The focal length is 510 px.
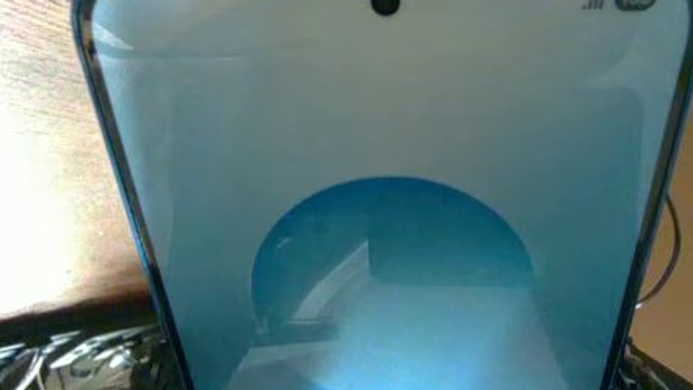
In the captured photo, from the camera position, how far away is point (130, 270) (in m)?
0.438

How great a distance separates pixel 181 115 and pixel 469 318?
5.3 centimetres

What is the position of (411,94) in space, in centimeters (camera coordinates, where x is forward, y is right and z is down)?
(6.5, 0.9, -1.3)

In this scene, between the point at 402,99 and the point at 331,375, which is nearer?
the point at 402,99

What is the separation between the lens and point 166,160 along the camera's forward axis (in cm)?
7.3

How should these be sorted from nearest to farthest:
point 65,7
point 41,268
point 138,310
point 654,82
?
point 654,82, point 65,7, point 41,268, point 138,310

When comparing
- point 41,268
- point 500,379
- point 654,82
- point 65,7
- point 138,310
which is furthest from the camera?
point 138,310

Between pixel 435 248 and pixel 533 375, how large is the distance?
0.031m

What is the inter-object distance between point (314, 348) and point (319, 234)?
2.2 cm

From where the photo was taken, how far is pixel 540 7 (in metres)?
0.058

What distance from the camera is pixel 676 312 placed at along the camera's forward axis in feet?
2.470

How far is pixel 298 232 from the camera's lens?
76mm

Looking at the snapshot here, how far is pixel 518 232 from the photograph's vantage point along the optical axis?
0.238 feet

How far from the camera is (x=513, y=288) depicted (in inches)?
3.03

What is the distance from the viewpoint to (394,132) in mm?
68

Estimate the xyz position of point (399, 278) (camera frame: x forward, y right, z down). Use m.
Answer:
(0.078, 0.008, 0.013)

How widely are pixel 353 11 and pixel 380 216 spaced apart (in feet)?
0.093

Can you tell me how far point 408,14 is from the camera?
61 mm

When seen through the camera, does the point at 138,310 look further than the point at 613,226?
Yes

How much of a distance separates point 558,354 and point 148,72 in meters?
0.075

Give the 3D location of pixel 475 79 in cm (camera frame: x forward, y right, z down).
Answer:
(6.3, 1.6, -1.5)
